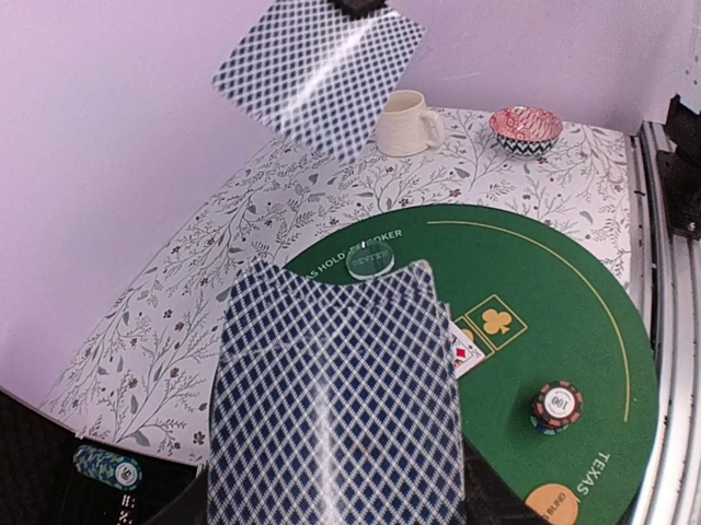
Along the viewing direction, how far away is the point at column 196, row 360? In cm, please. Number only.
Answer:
43.4
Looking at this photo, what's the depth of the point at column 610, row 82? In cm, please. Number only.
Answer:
52.1
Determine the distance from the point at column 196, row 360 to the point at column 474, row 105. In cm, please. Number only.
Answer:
71.1
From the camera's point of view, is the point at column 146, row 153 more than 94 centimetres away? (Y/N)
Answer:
N.
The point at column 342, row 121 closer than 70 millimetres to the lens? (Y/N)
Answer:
N.
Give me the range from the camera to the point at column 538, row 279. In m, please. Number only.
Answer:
0.384
